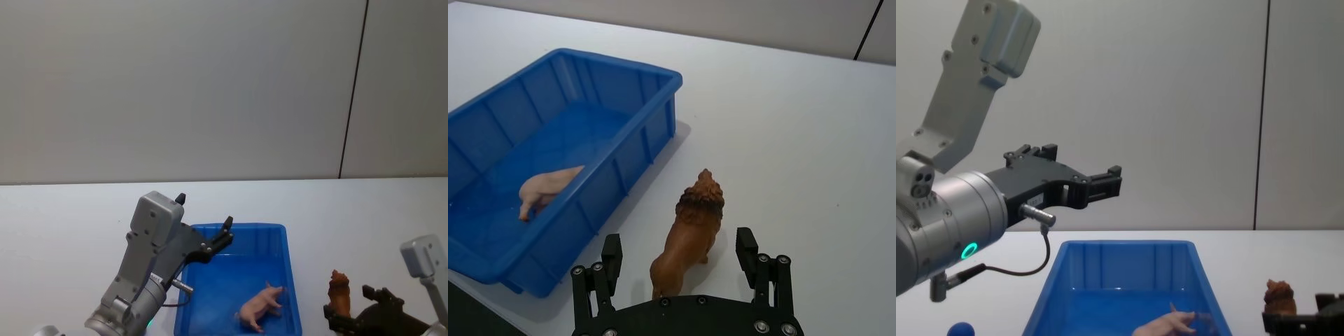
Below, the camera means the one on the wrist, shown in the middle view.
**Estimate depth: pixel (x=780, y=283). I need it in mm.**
about 139 millimeters

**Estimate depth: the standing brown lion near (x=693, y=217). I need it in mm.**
about 184 millimeters

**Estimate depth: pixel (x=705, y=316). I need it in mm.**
about 105 millimeters

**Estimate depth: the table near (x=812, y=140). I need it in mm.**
about 308 millimeters

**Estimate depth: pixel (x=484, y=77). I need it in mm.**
about 458 millimeters

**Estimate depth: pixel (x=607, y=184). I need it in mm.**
about 230 millimeters

